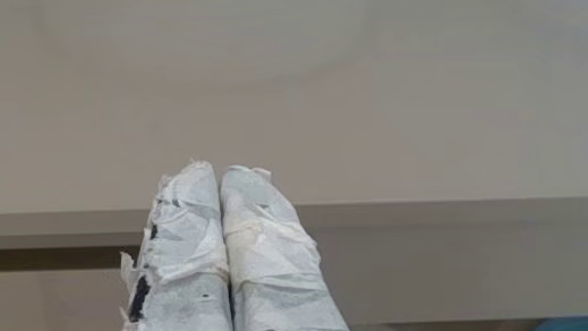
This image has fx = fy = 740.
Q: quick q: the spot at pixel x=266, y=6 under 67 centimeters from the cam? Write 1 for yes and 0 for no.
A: 1
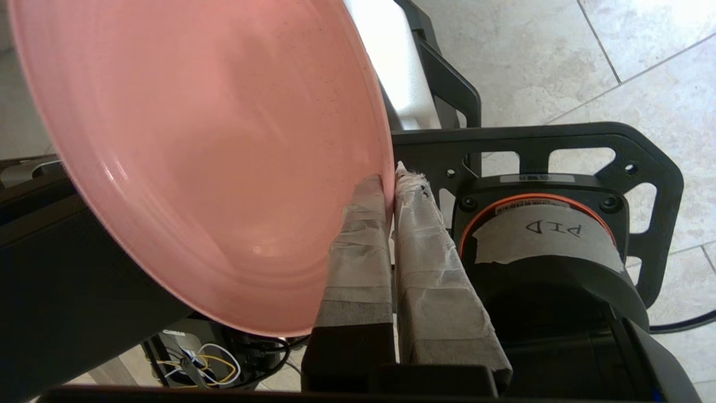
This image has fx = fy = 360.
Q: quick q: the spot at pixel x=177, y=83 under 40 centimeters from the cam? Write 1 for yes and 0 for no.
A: 1
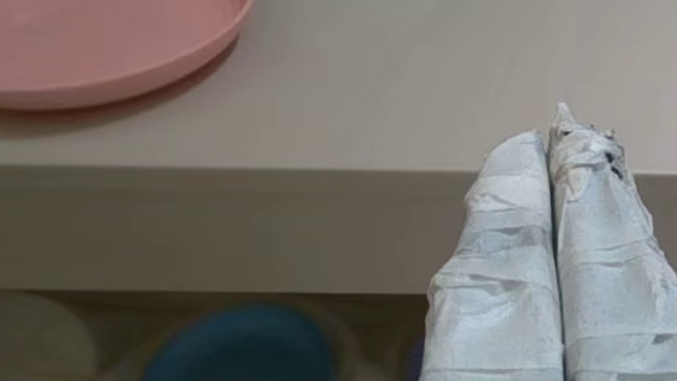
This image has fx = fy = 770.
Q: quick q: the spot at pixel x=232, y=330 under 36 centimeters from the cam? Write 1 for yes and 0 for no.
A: 0
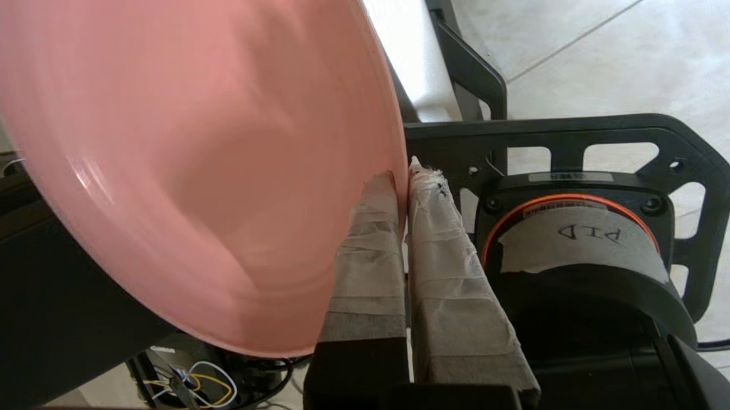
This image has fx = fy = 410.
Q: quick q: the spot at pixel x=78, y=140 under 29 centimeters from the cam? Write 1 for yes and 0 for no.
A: 1
